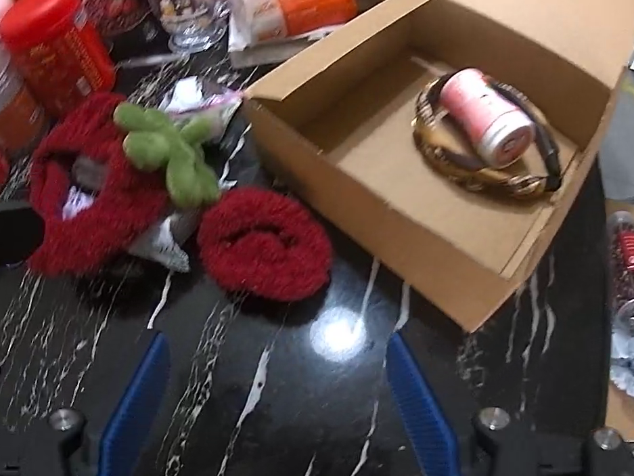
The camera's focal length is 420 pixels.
If a zoomed-in crop is centered on the red fuzzy roll at (265, 246) and I want it on the pink can at (485, 114) instead, which way do I slide the crop, right or left?
right
Suppose the robot picks up the pink can at (485, 114), then the red canister at (59, 49). Which way does its hand move between the picks, left or right?
left
When the red fuzzy roll at (265, 246) is pulled away from the red canister at (59, 49), which side of the red fuzzy roll at (265, 246) goes first, right or left?
right
